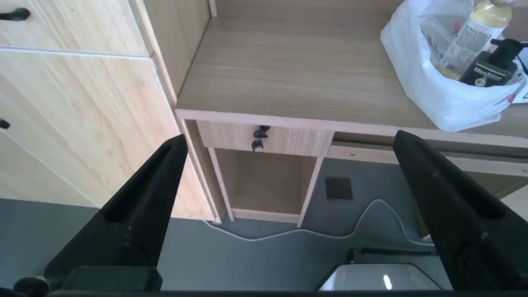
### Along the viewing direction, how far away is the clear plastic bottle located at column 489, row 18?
I'd say 42.1 cm.

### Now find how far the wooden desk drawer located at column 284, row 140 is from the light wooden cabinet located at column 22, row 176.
Around 85.8 cm, point to point.

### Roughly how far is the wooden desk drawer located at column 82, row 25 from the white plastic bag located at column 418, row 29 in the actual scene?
It's about 54.8 cm.

